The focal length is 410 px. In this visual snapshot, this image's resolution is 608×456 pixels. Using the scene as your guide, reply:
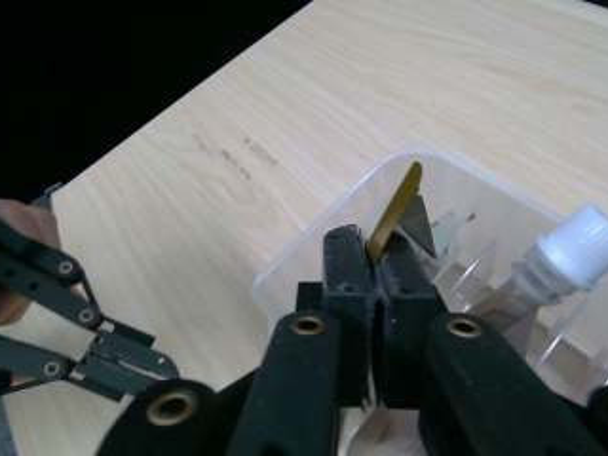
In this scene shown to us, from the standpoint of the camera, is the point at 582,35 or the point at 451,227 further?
the point at 582,35

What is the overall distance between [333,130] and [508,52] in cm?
17.2

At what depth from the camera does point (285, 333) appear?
0.07m

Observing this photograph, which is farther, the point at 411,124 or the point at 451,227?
the point at 411,124

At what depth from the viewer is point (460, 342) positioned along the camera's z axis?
0.210ft

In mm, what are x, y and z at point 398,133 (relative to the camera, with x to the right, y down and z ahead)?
(81, -81, 351)

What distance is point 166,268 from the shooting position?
1.146ft

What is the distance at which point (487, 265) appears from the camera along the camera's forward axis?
24.8 centimetres

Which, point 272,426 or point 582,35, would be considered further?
point 582,35

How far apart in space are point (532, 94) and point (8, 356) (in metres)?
0.38

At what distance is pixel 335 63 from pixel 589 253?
1.188ft

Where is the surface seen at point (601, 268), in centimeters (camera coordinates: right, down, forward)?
(7.8, 1.1, 10.5)

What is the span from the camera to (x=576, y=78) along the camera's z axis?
0.33m

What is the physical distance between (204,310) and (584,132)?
0.32 m

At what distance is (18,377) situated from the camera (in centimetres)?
17.2

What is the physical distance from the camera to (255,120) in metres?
0.41

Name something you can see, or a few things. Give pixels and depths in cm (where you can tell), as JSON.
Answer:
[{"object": "green sauce pouch", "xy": [394, 202]}, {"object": "white-capped pouch", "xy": [572, 249], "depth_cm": 10.5}]

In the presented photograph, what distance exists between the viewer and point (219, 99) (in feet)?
1.45
